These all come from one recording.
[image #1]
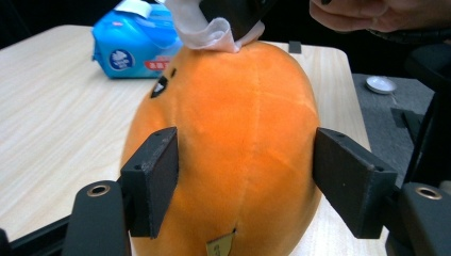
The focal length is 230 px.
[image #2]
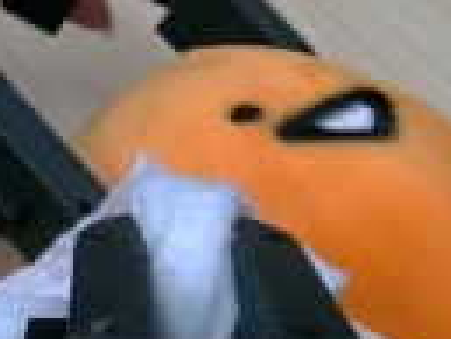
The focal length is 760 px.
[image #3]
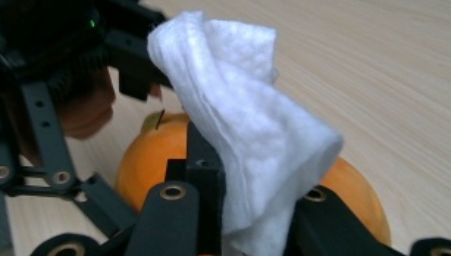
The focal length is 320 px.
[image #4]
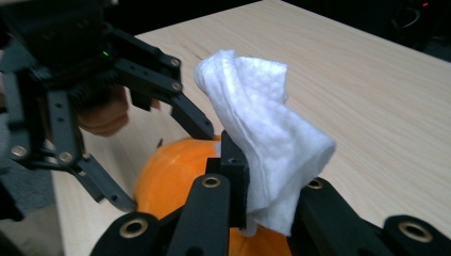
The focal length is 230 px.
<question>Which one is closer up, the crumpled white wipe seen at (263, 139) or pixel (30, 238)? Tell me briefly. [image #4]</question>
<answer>It's the crumpled white wipe seen at (263, 139).</answer>
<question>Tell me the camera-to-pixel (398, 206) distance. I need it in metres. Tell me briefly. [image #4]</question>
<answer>It's 0.221 m away.</answer>
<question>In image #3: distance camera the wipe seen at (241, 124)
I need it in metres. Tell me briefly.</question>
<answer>About 0.072 m from the camera.</answer>
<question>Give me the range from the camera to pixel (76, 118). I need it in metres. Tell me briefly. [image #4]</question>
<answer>About 0.147 m.</answer>
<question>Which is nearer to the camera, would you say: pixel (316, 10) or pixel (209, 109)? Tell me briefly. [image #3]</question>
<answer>It's pixel (209, 109).</answer>
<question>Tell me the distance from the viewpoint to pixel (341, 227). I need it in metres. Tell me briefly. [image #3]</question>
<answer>The camera is 0.065 m from pixel (341, 227).</answer>
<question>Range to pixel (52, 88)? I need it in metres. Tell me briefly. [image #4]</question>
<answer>Estimated at 0.146 m.</answer>
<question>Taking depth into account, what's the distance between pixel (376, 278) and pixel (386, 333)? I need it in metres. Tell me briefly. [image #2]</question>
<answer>~0.008 m</answer>
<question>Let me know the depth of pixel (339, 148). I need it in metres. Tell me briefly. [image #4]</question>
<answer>Looks like 0.272 m.</answer>
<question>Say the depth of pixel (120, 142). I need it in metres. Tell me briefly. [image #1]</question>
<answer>The depth is 0.237 m.</answer>
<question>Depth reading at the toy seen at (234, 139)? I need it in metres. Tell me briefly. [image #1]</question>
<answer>That's 0.082 m.</answer>
